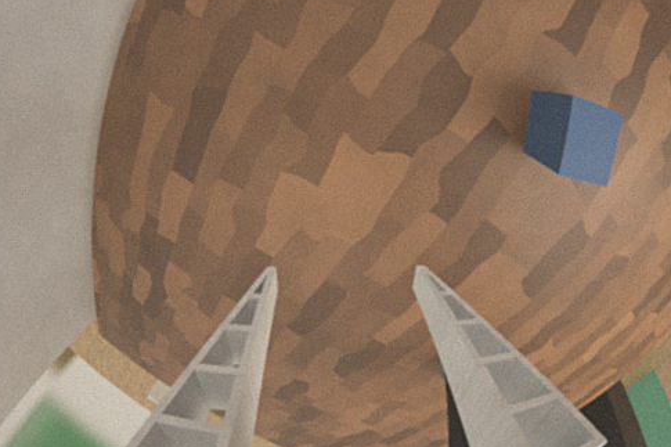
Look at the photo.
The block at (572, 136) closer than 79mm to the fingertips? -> No.
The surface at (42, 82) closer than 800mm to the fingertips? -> Yes.
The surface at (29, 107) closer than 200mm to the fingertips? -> No.
